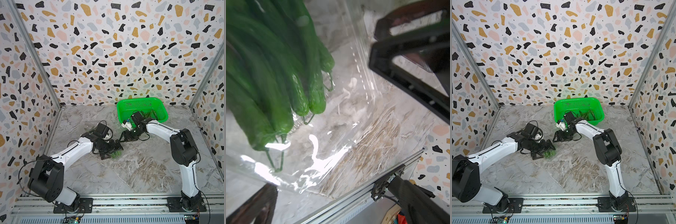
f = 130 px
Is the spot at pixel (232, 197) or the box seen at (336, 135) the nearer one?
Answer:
The spot at pixel (232, 197)
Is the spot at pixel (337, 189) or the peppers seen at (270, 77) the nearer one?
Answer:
The peppers seen at (270, 77)
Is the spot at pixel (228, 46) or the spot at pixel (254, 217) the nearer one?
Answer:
The spot at pixel (254, 217)
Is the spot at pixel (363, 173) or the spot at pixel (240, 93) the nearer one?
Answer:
The spot at pixel (240, 93)
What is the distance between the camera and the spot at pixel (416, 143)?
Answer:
0.512 meters
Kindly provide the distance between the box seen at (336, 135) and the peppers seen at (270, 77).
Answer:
0.141 meters
